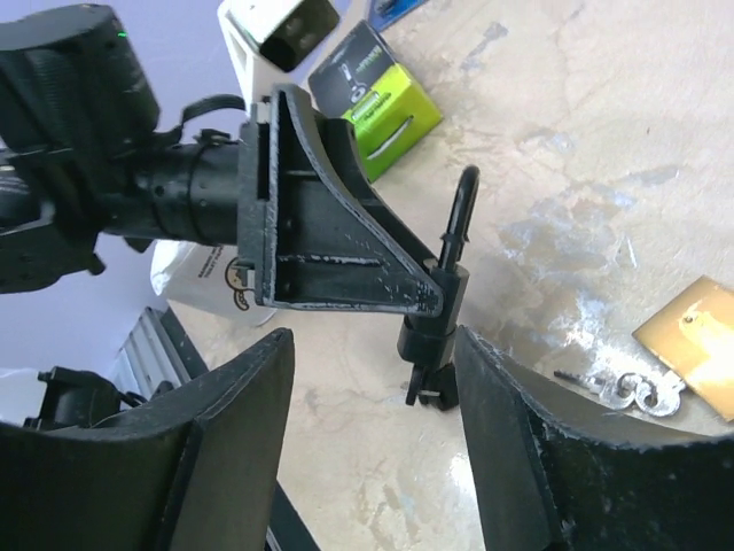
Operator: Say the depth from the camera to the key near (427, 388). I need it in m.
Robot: 0.25 metres
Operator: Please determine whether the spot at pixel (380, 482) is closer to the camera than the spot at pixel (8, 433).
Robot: No
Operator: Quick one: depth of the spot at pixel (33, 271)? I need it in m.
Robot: 0.24 metres
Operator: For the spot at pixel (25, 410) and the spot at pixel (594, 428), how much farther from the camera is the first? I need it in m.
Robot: 0.31 metres
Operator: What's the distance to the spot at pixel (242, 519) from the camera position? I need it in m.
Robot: 0.09 metres
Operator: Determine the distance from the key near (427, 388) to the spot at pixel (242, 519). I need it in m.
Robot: 0.17 metres
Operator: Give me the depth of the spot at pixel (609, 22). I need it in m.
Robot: 0.35 metres
